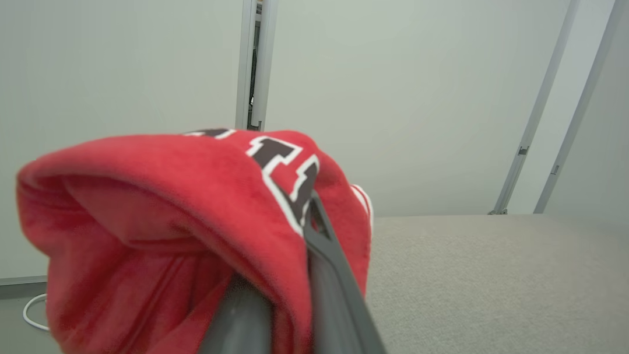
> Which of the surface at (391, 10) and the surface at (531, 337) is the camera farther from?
The surface at (391, 10).
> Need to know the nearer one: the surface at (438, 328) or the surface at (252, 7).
The surface at (438, 328) is closer to the camera.
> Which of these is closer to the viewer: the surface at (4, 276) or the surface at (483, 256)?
The closer one is the surface at (483, 256).
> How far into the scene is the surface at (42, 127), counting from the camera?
The camera is 545 mm from the surface at (42, 127).
